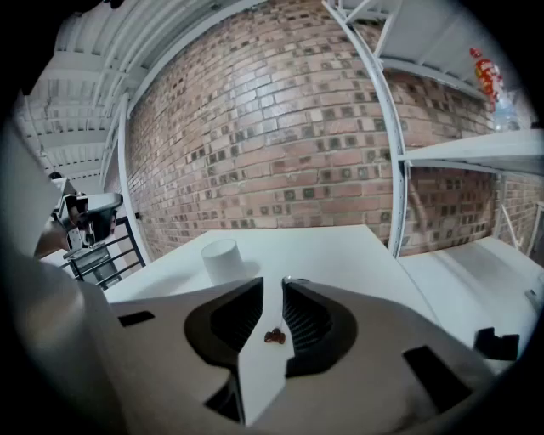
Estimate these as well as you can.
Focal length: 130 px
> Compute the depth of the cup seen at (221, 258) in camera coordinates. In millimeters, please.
I'd estimate 234mm.
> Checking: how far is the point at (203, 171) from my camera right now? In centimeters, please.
Approximately 65.4cm.
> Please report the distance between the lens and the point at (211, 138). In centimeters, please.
58.7cm.
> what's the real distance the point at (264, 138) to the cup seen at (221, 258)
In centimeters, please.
Straight line: 49.8cm.
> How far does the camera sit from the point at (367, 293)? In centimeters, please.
The point at (367, 293) sits about 17.7cm away.
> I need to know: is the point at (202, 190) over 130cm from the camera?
No.
